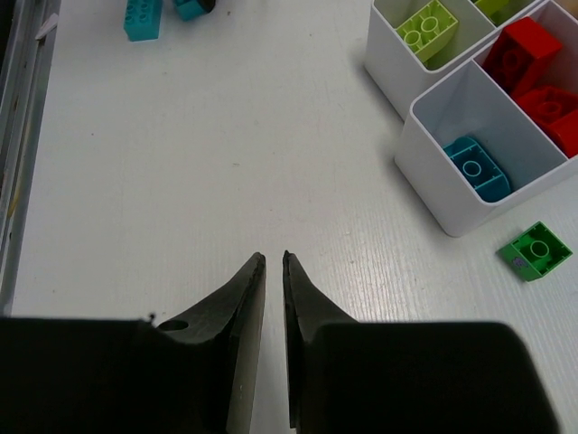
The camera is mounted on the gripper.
Prompt: Pixel (x=317, y=231) from pixel (x=124, y=268), distance?
A) 8.2 cm B) 1.9 cm C) 17.0 cm D) 4.0 cm
Response: C

Prompt: What's the depth to pixel (x=238, y=96)?
A) 75.2 cm B) 157.1 cm C) 36.0 cm
Response: C

Prompt: Which is further into the scene, pixel (x=48, y=62) or pixel (x=377, y=404)?
A) pixel (x=48, y=62) B) pixel (x=377, y=404)
Response: A

Prompt: What's the camera's distance to pixel (x=80, y=70)?
A) 39.1 cm B) 55.3 cm
Response: A

Prompt: Give me the depth of pixel (x=124, y=268).
A) 49.7 cm B) 30.5 cm
Response: B

Prompt: Camera-to-pixel (x=317, y=231) range?
A) 13.9 cm B) 20.5 cm C) 44.6 cm D) 30.3 cm
Response: D

